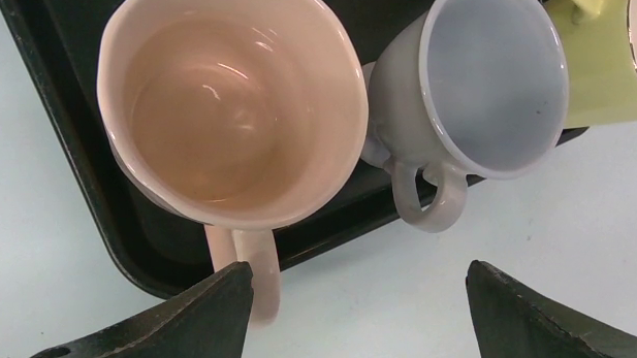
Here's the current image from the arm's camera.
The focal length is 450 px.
left or right the tray located at 57,3:
left
tool tip to the mug located at 230,89:
12.8 centimeters
tool tip to the tray located at 57,3 along axis:
11.1 centimeters
